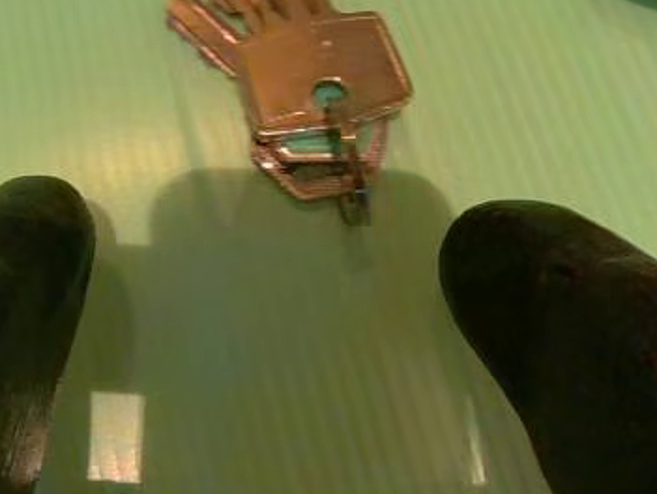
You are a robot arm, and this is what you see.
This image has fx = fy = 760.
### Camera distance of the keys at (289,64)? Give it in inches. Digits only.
5.0

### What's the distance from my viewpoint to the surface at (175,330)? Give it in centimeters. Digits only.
12.1

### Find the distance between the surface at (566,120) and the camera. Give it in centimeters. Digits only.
13.8

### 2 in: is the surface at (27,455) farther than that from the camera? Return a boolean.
true

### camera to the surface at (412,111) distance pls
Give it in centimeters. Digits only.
13.5

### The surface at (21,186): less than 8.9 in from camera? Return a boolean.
true

